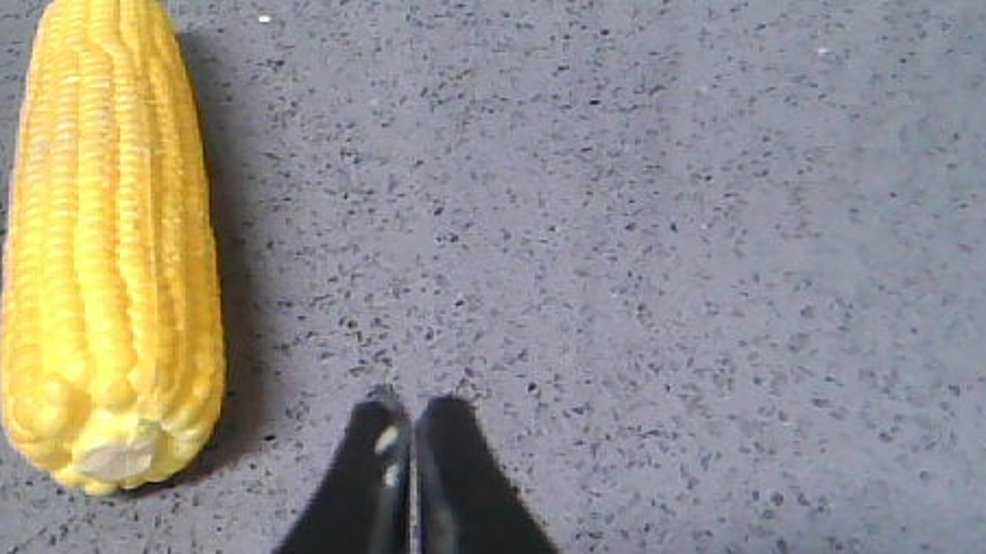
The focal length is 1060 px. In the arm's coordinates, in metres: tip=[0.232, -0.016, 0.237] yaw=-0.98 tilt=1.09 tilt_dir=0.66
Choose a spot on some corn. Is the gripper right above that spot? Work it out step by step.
Corn: pixel (110, 339)
Going straight down, the gripper lands: below the picture
Error right in the picture ~ -0.073 m
Error up in the picture ~ 0.074 m
Picture right, in the arm's axes = (cos(yaw), sin(yaw)) = (cos(-0.98), sin(-0.98)) = (0.557, -0.830)
Picture up, in the arm's axes = (-sin(yaw), cos(yaw)) = (0.830, 0.557)
Move = error right * picture right + error up * picture up = -0.073 * (0.557, -0.830) + 0.074 * (0.830, 0.557) = (0.021, 0.102) m
Goal = tip + move = (0.232, -0.016) + (0.021, 0.102) = (0.253, 0.086) m
Length of the move = sqrt(0.021**2 + 0.102**2) = 0.104 m
Lined up (within 0.02 m)? 0.104 >= 0.02, so no
